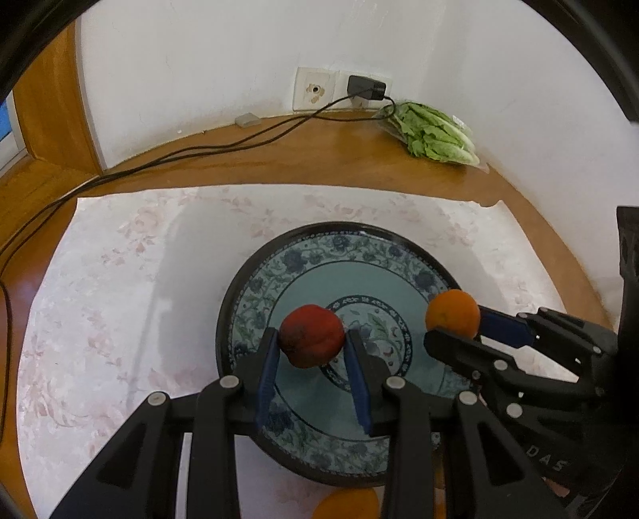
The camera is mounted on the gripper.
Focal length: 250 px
Prompt: Now determine: the charger or the blue patterned plate, which is farther from the camera?
Response: The charger.

Prompt: what's the real distance the orange near (453, 310) to the red fruit near (311, 332)
Response: 0.080 m.

Prompt: How wide does the hand have to open to take the red fruit?
Response: 0.030 m.

